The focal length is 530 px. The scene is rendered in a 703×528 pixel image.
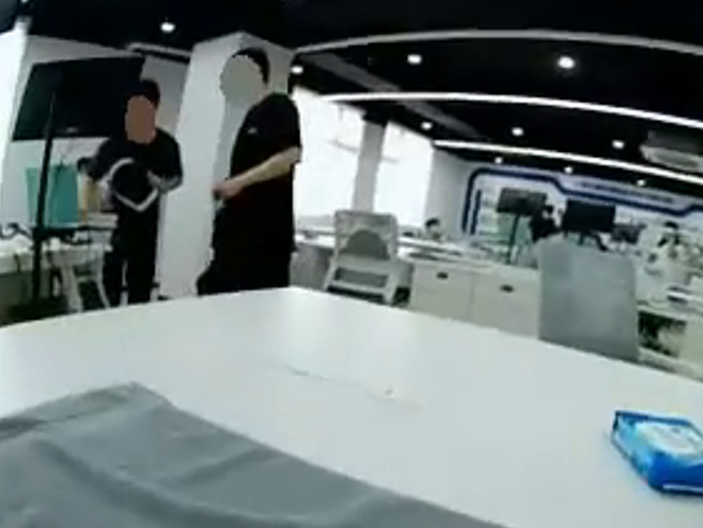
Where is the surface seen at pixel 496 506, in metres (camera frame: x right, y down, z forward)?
(0.115, 0.198, 0.386)

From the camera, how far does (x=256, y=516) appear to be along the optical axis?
1.138 feet

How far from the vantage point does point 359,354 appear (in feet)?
2.781

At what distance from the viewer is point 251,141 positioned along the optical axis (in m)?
2.294

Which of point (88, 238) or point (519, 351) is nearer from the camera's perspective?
point (519, 351)

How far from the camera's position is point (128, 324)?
0.899 metres

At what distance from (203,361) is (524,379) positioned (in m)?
0.494

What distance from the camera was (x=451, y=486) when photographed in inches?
16.54

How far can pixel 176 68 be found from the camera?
189.96 inches

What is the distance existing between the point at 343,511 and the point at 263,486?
0.235ft

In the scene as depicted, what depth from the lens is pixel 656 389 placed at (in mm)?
822

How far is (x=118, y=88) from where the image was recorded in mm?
1859

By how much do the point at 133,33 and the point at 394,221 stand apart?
331.3 centimetres

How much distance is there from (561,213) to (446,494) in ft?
17.506

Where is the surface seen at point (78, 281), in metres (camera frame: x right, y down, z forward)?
(-1.260, 0.015, 2.207)

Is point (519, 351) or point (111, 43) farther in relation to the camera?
point (111, 43)

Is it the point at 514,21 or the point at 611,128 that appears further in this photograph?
the point at 611,128
